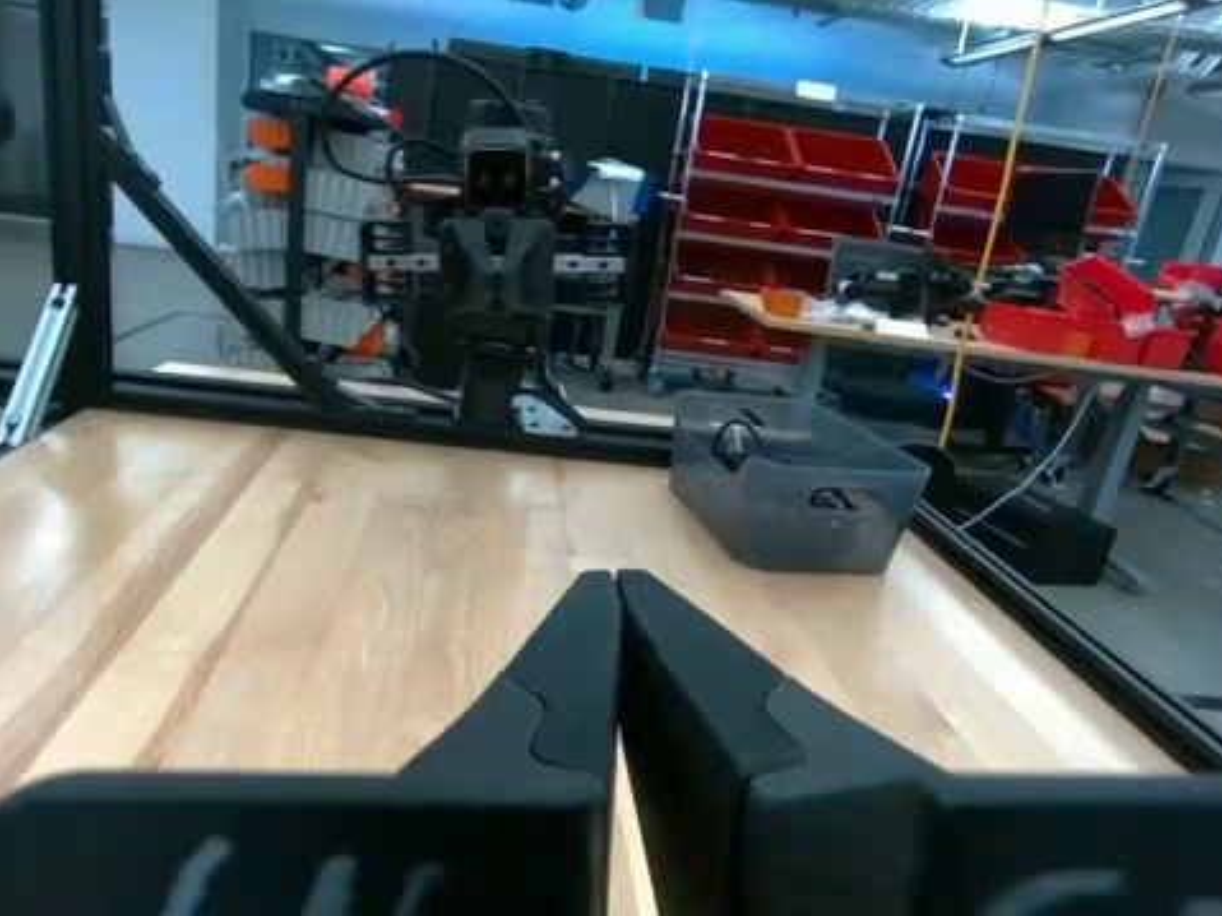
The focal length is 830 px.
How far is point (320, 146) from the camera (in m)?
2.450
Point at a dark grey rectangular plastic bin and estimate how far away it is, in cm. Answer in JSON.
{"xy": [807, 511], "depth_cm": 55.9}
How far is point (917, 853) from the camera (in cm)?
3.7
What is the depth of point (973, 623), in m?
0.536
